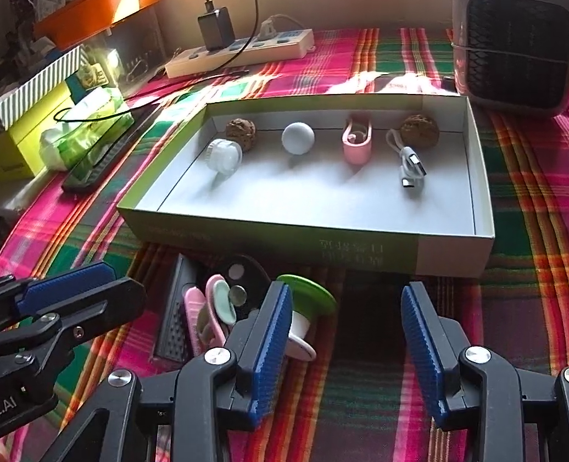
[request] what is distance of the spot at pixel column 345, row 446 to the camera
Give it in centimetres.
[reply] About 12.7 centimetres.
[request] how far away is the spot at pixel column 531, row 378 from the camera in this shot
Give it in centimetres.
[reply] Around 6.2 centimetres.
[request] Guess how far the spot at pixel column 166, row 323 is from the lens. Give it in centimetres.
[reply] Somewhere near 16.4 centimetres.
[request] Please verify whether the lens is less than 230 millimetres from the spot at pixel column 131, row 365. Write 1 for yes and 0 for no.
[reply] 1
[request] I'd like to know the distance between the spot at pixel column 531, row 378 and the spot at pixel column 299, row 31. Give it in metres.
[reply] Around 0.533 metres.
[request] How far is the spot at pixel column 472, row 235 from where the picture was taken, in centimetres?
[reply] About 13.8 centimetres.
